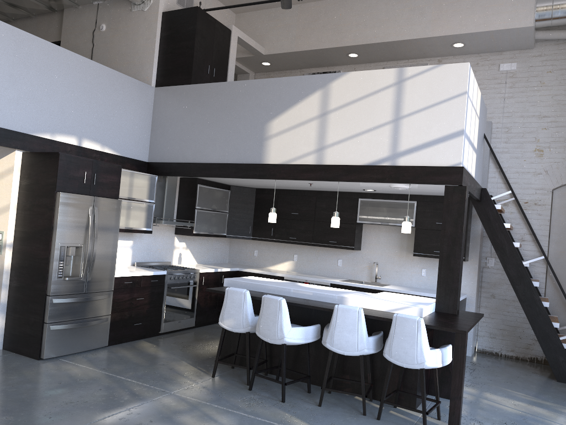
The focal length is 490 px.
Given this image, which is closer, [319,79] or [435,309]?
[435,309]

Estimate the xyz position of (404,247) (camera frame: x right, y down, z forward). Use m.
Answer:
(1.90, 0.43, 7.65)

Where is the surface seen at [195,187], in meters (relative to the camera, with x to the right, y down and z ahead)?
(-1.37, -0.50, 7.65)

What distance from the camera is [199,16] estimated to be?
6.98m

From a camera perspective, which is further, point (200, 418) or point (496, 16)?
point (496, 16)

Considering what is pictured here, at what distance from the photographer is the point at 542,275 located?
7.09 metres

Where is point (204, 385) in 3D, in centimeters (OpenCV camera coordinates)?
(-77, 161, 478)

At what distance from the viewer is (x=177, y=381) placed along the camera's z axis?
4.84 metres

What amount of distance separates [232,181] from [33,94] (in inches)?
122

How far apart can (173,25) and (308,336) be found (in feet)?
16.4

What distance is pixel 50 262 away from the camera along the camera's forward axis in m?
5.14

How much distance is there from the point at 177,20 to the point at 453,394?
6.06m

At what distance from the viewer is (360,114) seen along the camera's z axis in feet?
18.6

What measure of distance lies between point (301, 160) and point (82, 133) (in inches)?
108

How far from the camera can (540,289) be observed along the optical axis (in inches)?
279

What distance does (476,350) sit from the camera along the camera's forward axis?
7438 millimetres

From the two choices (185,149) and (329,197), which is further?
(329,197)

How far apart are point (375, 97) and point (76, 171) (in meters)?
3.43

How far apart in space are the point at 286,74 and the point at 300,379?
6285 mm

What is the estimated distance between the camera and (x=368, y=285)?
7212 mm

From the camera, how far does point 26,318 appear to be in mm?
5243

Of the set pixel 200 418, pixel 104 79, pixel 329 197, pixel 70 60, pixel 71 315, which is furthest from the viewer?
pixel 329 197

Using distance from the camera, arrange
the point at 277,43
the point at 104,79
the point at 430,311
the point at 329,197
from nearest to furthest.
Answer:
the point at 430,311 < the point at 104,79 < the point at 329,197 < the point at 277,43
